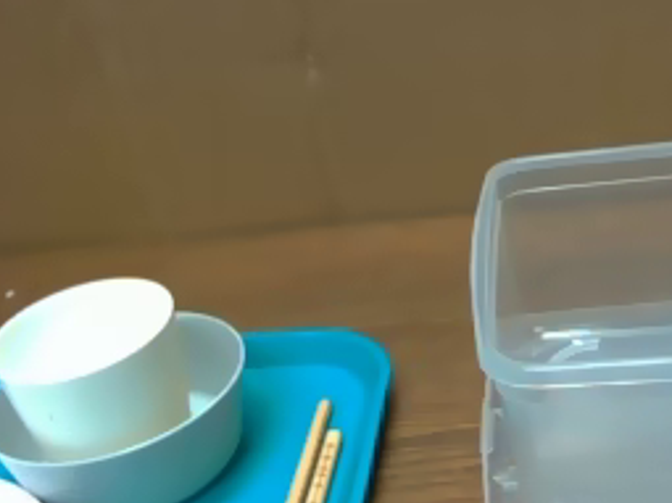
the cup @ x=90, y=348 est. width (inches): 2.9
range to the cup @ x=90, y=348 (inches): 14.5
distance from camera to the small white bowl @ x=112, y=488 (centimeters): 36.2
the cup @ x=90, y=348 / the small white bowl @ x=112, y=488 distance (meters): 0.060
